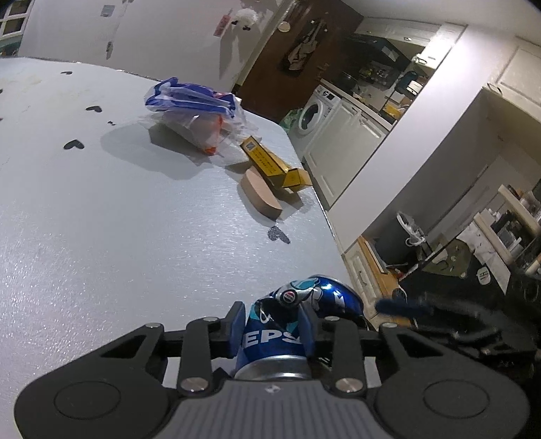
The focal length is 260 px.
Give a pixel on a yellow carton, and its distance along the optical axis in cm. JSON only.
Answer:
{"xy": [269, 163], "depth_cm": 34.0}

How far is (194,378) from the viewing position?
5.8cm

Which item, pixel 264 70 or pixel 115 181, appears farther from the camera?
pixel 264 70

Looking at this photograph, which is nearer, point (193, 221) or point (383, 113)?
point (193, 221)

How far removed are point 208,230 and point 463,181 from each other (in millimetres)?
1677

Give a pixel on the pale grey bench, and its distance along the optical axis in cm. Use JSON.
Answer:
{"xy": [97, 219], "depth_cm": 18.3}

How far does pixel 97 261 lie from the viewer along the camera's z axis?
0.157 meters

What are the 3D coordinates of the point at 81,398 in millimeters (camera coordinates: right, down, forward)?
(-46, 41, 39)

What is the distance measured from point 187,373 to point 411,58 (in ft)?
9.588

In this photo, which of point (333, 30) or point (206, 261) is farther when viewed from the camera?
point (333, 30)

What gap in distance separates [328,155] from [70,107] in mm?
2222

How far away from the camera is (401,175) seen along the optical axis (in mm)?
1434

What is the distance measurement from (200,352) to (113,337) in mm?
94

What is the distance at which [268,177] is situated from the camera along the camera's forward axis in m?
0.339

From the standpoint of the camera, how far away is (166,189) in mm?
253

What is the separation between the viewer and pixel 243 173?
13.88 inches

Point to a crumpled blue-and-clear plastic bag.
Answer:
(193, 109)

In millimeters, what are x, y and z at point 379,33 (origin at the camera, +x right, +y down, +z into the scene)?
(1127, -2017, 2093)

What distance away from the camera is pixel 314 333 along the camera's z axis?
10.0cm

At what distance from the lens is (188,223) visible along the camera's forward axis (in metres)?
0.233
